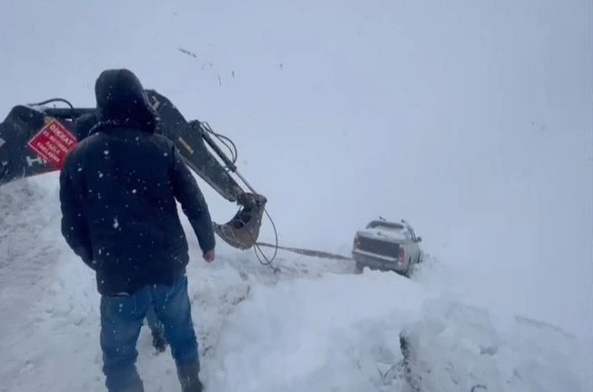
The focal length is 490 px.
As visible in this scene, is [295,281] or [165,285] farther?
[295,281]

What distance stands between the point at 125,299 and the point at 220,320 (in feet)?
4.89

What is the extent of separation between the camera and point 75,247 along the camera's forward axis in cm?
327

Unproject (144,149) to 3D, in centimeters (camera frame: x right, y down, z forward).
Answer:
(-97, -30, 310)

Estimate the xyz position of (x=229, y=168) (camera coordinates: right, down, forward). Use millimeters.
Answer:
(-757, -309, 5496)

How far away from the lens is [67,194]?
3.14 meters

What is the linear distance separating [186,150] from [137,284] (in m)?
2.12

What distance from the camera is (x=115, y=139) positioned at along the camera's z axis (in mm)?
3051

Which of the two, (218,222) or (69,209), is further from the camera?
(218,222)

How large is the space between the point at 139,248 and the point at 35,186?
17.3ft

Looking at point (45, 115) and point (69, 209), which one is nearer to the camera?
point (69, 209)

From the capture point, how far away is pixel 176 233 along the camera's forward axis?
3332 millimetres

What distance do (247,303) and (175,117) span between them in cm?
199

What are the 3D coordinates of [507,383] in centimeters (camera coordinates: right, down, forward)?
(173, 153, 396)

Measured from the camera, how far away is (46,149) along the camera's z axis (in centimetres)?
423

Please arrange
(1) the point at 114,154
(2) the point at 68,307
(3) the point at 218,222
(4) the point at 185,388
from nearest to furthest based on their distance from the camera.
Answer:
(1) the point at 114,154 → (4) the point at 185,388 → (2) the point at 68,307 → (3) the point at 218,222

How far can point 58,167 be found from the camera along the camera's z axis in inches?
171

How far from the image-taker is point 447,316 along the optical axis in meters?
4.82

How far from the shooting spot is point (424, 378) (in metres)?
3.66

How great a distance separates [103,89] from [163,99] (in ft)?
5.69

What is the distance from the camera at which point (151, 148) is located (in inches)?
123

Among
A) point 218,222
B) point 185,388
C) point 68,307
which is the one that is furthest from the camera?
point 218,222

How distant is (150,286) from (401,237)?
202 inches
